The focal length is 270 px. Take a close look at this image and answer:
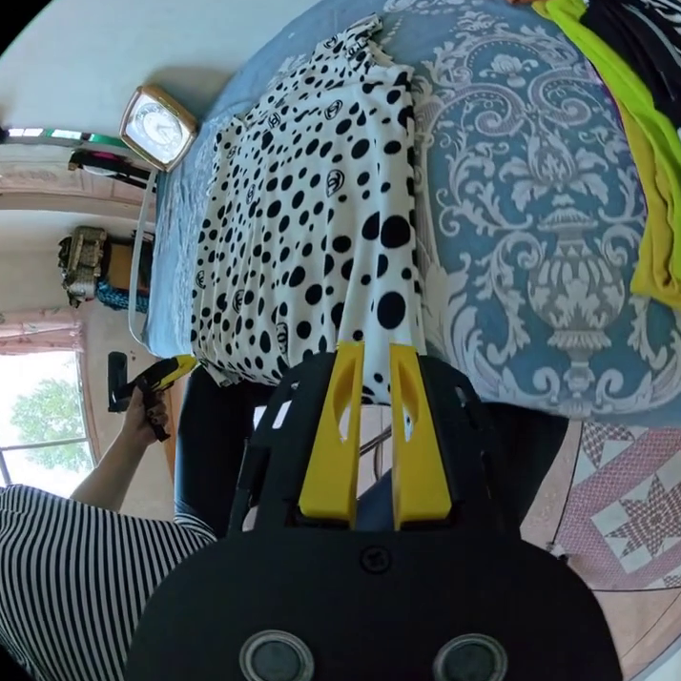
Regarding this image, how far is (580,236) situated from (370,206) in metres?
0.220

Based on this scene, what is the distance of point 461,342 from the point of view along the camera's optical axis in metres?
0.211

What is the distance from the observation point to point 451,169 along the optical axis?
0.730 feet

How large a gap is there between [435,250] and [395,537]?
239 millimetres

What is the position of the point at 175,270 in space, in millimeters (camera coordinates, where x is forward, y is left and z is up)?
(871, 609, 257)

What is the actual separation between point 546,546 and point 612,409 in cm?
88.8

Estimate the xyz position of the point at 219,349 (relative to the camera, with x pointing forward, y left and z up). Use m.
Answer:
(0.519, 0.246, -0.016)

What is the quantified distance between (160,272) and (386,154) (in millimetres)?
1161

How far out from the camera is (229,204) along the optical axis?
563mm

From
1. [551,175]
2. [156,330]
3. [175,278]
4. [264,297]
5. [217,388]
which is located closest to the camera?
[551,175]

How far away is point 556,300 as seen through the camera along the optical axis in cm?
16.0

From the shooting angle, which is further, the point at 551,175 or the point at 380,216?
the point at 380,216

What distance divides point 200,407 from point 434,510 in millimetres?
643

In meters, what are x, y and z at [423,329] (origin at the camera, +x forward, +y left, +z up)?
(0.228, -0.073, 0.010)

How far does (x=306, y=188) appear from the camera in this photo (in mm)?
369

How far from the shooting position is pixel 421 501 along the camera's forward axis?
0.057 metres

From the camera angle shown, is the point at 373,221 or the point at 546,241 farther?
the point at 373,221

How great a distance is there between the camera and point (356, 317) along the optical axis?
0.939ft

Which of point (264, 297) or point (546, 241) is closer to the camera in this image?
point (546, 241)

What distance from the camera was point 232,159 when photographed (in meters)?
0.572

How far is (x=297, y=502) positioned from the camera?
0.061 m

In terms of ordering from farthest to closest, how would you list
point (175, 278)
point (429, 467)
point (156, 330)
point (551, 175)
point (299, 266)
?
point (156, 330), point (175, 278), point (299, 266), point (551, 175), point (429, 467)

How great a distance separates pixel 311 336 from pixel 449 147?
0.890ft
